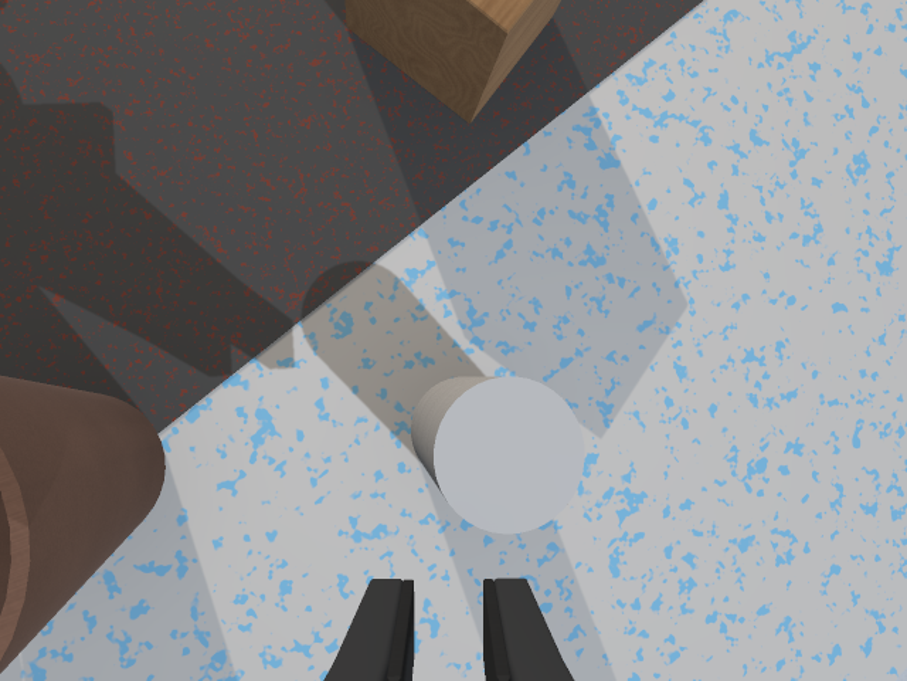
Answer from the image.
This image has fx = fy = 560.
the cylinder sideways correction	1.3 cm right
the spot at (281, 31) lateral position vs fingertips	6.5 cm left
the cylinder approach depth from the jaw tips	3.3 cm
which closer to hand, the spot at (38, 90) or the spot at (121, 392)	the spot at (121, 392)
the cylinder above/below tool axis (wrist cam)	2.7 cm up
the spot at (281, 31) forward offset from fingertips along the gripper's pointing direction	10.9 cm
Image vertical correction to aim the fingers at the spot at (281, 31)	up
